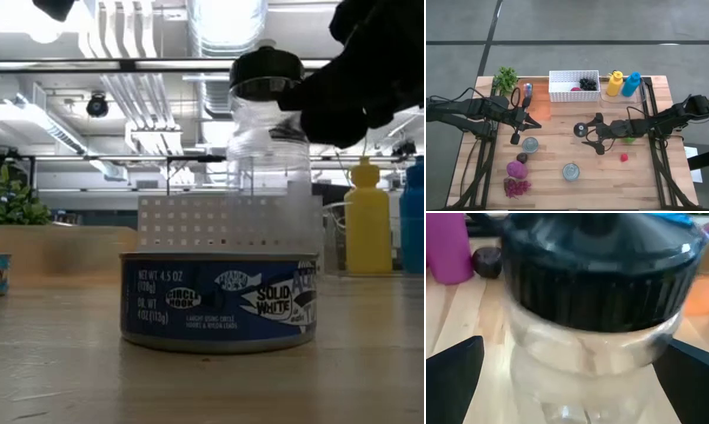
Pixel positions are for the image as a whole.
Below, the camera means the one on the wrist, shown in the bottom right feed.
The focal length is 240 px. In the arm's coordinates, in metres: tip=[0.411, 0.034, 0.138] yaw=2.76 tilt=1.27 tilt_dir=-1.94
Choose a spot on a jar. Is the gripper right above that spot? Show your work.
Jar: pixel (595, 287)
Where the gripper would land: (572, 347)
Gap right in the image: about 0.003 m
Gap up in the image: about -0.028 m (measured in the arm's xy plane; from this camera angle, the point appears above the landing spot)
Image right, in the arm's axes = (cos(yaw), sin(yaw)) = (cos(2.76), sin(2.76)) = (-0.928, 0.372)
Image up, in the arm's axes = (-sin(yaw), cos(yaw)) = (-0.372, -0.928)
Move = gap right * image right + gap up * image up = 0.003 * (-0.928, 0.372) + (-0.028) * (-0.372, -0.928) = (0.008, 0.027) m
New position = tip + move = (0.411, 0.034) + (0.008, 0.027) = (0.419, 0.061) m
Length of the move = sqrt(0.008^2 + 0.027^2) = 0.028 m
Lined up (within 0.02 m)? 0.028 >= 0.02, so no
